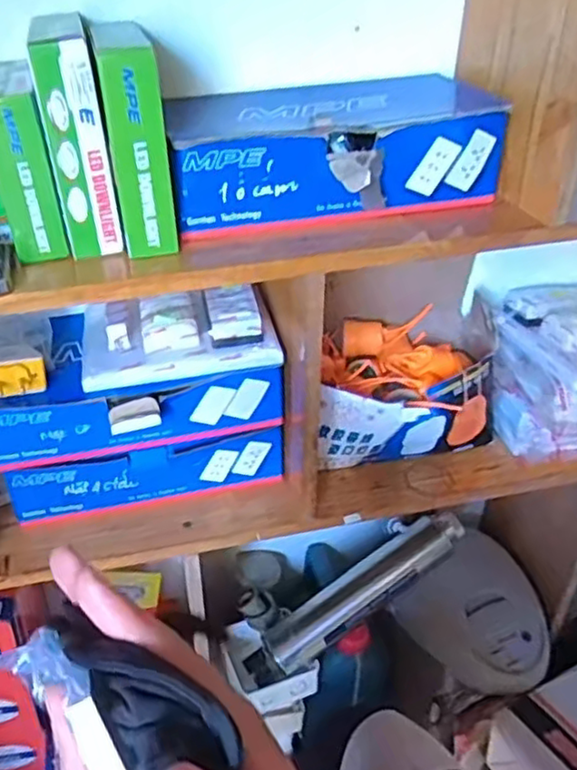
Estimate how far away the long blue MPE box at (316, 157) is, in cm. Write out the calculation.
Opposite edges: (171, 170), (506, 131)
Physical size ≈ 30.1 cm
Size in the image = √((506 - 171)² + (170 - 131)²) = 337 px
Focal length ≈ 670 px
Depth = focal length × physical size / size in the image = 670 × 30.1 / 337 = 59.8 cm
